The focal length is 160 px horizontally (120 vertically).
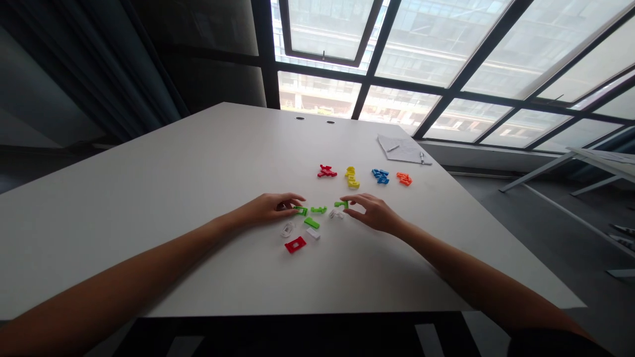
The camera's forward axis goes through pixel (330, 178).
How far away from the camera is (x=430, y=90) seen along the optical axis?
57.05 inches

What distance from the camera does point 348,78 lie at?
1.287 m

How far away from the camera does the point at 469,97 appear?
1.497 meters

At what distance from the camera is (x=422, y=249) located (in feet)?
1.006

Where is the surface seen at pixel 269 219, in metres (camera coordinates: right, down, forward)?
(-0.128, 0.116, 0.328)

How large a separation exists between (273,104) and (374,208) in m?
1.727

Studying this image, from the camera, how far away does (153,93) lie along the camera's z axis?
1260 mm

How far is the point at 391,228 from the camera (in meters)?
0.315

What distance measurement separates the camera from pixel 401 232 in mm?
310

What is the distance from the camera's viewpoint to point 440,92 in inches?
57.99

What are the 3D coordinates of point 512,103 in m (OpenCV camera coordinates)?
(1.872, -1.022, 1.592)

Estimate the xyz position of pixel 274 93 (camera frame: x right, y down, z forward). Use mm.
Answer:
(-520, -1051, 1449)

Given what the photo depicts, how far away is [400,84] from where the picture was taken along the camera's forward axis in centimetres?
138.1
